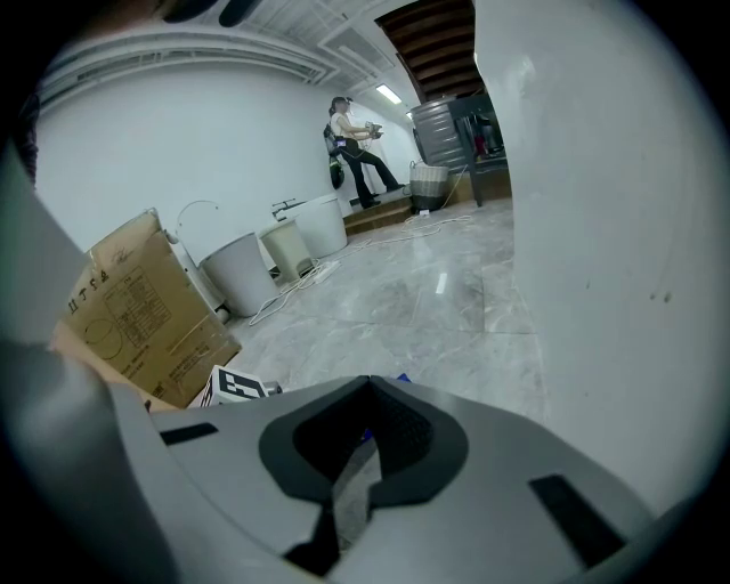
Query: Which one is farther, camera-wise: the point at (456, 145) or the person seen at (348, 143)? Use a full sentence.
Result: As for the point at (456, 145) and the person seen at (348, 143), the farther away is the person seen at (348, 143).
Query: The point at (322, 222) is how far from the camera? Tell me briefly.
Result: The point at (322, 222) lies at roughly 1.26m from the camera.
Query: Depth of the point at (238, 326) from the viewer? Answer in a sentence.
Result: The distance between the camera and the point at (238, 326) comes out to 0.82m.
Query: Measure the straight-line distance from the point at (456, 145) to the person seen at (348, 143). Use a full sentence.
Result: The straight-line distance between the point at (456, 145) and the person seen at (348, 143) is 1.24m.
